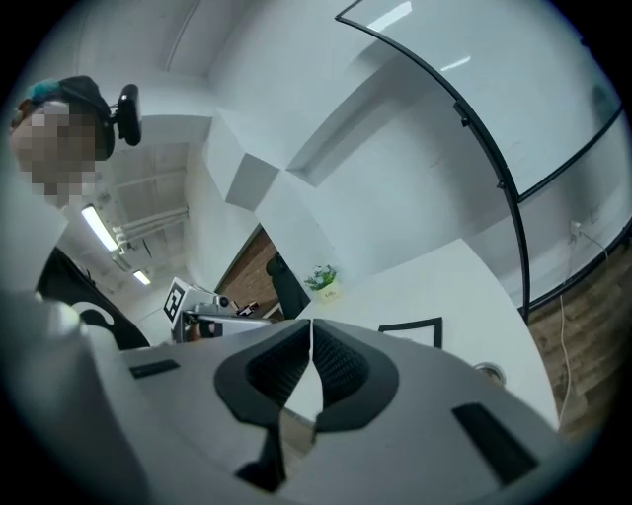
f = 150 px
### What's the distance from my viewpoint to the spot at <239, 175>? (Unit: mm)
741mm

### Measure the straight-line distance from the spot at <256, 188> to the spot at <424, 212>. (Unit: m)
0.935m

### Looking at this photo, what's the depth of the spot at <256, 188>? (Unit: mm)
847mm

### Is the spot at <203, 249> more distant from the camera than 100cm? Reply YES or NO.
YES

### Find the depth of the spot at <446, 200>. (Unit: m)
0.540m

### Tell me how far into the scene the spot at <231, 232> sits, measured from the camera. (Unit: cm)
142.9cm

